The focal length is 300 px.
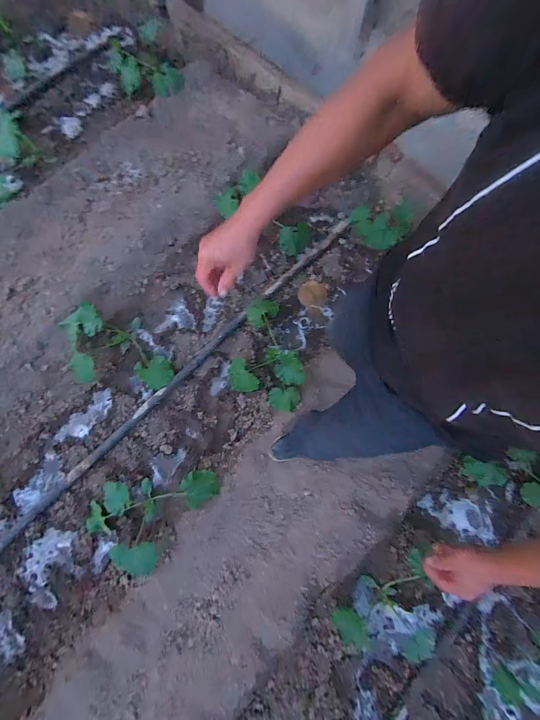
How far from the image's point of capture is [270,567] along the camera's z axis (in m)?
1.153

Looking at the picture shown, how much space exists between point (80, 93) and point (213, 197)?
106.6 cm

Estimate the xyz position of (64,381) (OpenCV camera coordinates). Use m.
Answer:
(-0.892, 0.091, 1.297)

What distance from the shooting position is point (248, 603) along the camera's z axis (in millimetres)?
1128

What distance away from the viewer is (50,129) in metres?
1.597

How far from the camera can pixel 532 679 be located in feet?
3.730

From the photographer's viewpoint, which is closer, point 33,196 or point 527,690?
point 527,690

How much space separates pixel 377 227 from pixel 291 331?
0.685m

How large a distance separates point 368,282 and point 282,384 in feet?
2.192

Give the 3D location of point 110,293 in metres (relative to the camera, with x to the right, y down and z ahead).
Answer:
(-0.723, -0.300, 1.353)

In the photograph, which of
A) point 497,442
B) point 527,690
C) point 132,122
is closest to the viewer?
point 497,442

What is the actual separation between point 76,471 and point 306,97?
2.193 metres

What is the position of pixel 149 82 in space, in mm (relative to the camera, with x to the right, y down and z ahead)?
(-658, -1512, 1632)

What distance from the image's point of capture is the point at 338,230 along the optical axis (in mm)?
1499

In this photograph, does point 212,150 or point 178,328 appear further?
point 212,150

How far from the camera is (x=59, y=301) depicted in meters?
1.284

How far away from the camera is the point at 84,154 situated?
58.64 inches

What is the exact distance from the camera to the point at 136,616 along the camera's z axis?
3.615 ft

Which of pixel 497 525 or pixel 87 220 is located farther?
pixel 87 220

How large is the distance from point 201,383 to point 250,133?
4.344ft

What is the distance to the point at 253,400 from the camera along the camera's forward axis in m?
1.323

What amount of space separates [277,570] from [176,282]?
129.2 cm

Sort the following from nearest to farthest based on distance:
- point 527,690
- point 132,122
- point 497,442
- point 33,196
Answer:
1. point 497,442
2. point 527,690
3. point 33,196
4. point 132,122
